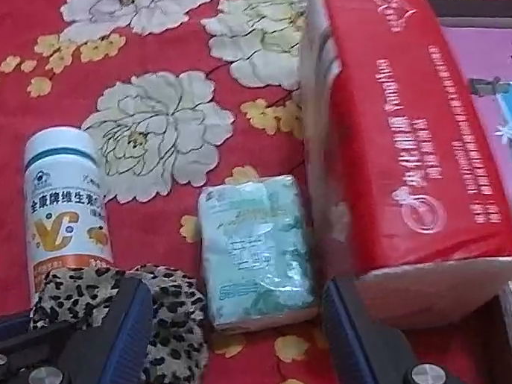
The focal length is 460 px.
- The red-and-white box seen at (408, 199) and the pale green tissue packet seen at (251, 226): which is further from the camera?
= pale green tissue packet
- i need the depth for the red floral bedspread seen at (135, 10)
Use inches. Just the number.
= 15.8
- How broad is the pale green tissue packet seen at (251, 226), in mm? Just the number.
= 50
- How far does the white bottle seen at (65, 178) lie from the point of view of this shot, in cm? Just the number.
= 24.5
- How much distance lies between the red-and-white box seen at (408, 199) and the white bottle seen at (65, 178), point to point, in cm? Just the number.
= 18.1
